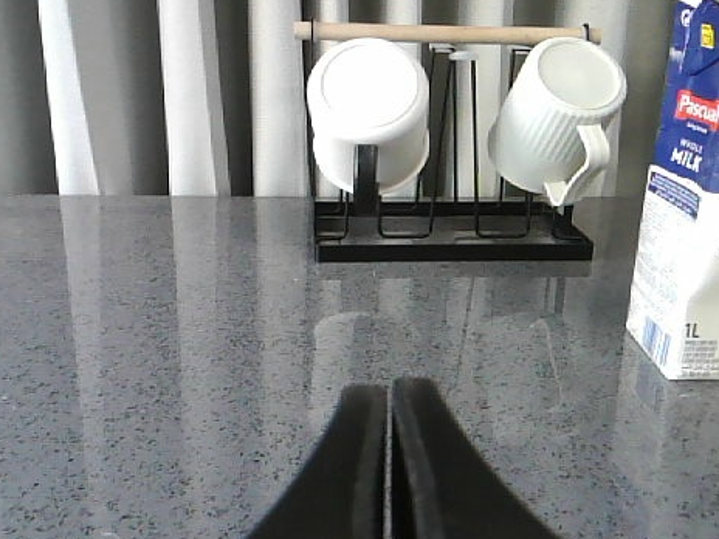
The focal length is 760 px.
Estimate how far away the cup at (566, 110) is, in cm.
55.8
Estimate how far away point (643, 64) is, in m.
0.81
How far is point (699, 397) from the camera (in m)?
0.41
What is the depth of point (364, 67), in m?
0.54
